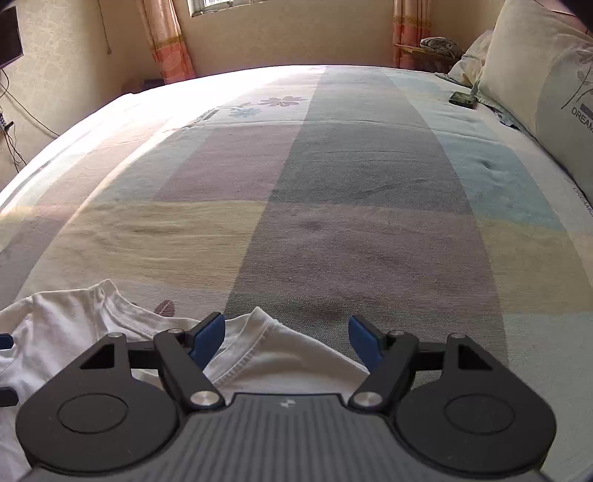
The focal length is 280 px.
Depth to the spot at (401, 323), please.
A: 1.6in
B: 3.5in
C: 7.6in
C: 7.6in
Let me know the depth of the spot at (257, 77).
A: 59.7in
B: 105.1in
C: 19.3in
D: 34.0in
D: 34.0in
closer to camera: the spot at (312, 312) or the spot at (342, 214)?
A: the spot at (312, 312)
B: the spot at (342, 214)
A: the spot at (312, 312)
